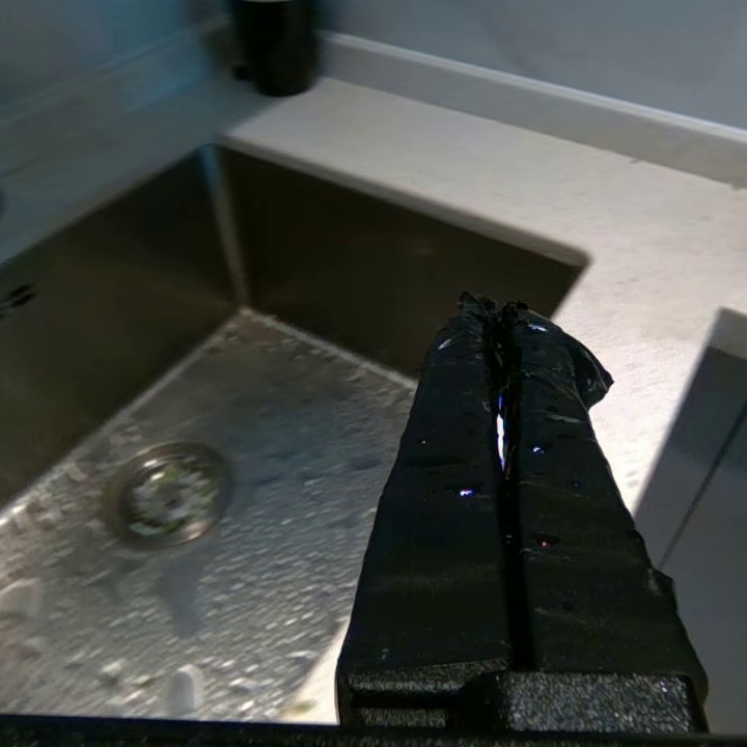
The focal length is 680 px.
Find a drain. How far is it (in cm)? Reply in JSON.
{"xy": [169, 491], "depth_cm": 61.8}
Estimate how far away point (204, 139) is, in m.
0.652
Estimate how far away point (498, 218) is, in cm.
55.8
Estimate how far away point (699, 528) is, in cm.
68.0
